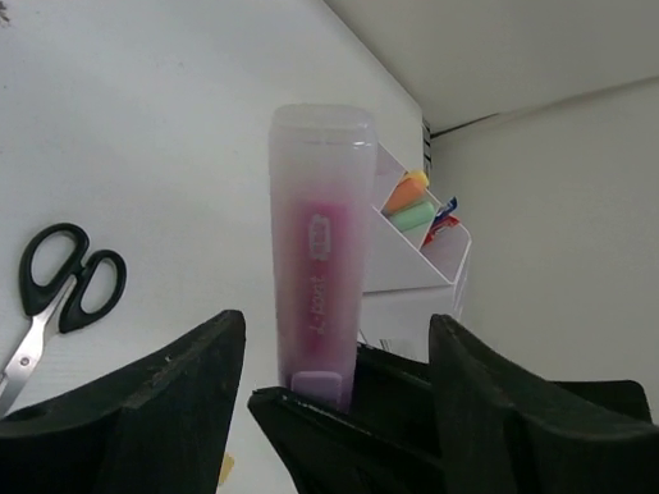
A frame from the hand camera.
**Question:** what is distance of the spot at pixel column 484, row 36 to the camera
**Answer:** ~0.689m

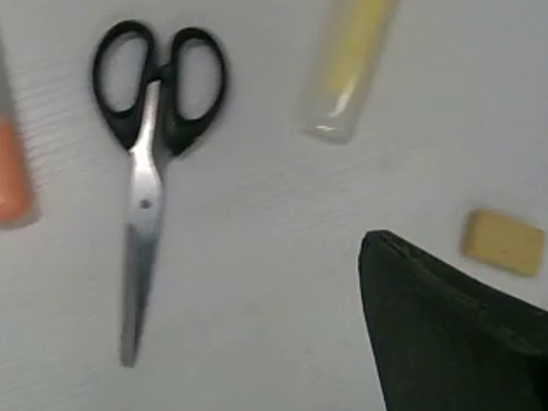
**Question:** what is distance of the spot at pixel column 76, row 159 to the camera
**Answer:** ~0.302m

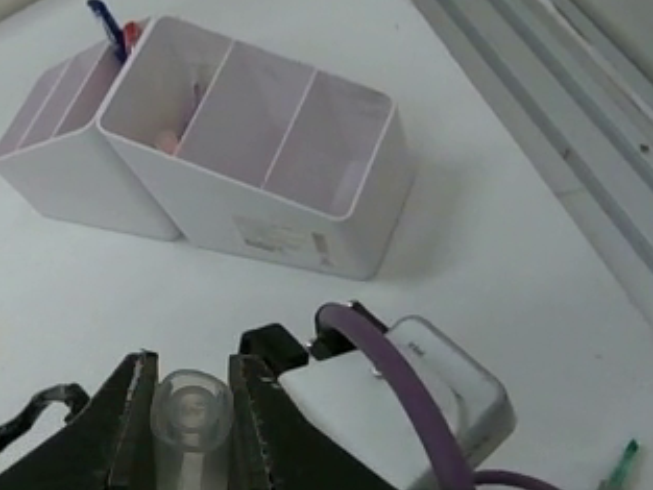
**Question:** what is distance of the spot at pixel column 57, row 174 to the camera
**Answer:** ~0.543m

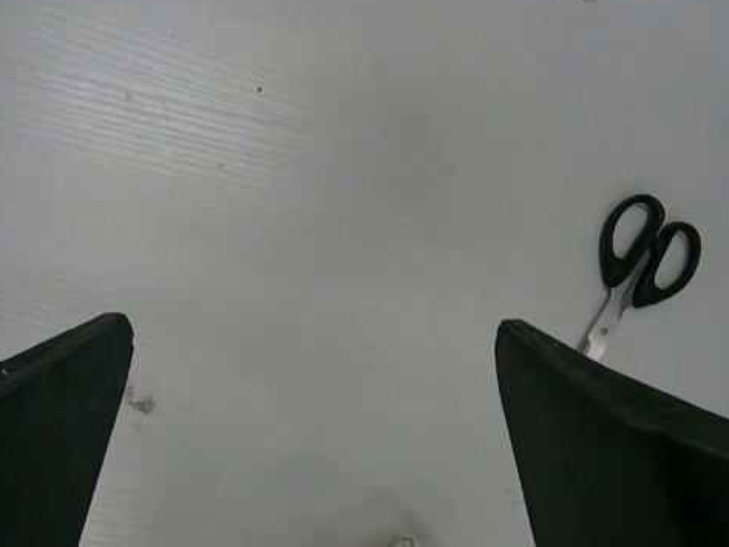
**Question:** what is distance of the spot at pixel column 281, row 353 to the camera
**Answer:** ~0.320m

